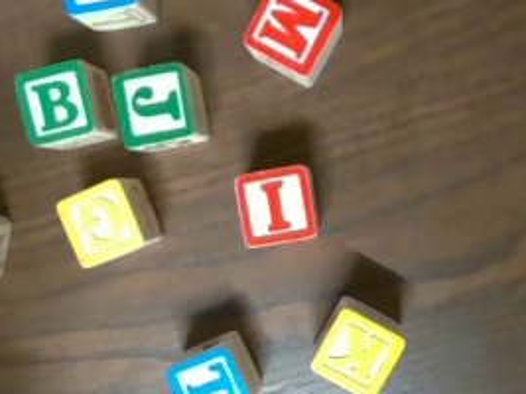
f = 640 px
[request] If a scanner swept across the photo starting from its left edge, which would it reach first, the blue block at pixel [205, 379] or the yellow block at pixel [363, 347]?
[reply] The blue block.
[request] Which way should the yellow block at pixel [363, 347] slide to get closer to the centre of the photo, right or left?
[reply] Left.
